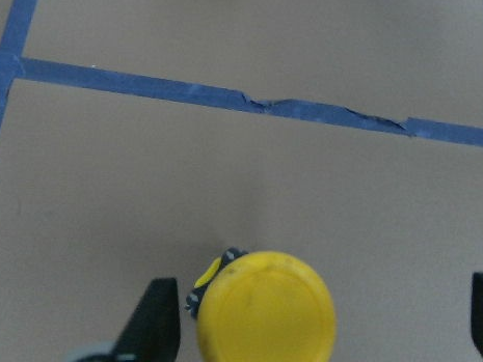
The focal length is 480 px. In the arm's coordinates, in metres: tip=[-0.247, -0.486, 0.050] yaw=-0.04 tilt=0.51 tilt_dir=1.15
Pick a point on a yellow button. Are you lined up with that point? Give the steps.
Yellow button: at (266, 307)
Where the gripper would land: (318, 287)
Error right in the image ≈ -0.018 m
Error up in the image ≈ -0.006 m
Image right, in the arm's axes = (cos(yaw), sin(yaw)) = (cos(-0.04), sin(-0.04)) = (0.999, -0.040)
Image up, in the arm's axes = (-sin(yaw), cos(yaw)) = (0.040, 0.999)
Move = error right · image right + error up · image up = -0.018 · (0.999, -0.040) + (-0.006) · (0.040, 0.999) = (-0.018, -0.005) m
Goal = tip + move = (-0.247, -0.486) + (-0.018, -0.005) = (-0.265, -0.491) m
Distance to move = √((-0.018)² + (-0.005)²) = 0.019 m
Lined up (within 0.02 m)? 0.019 < 0.02, so yes
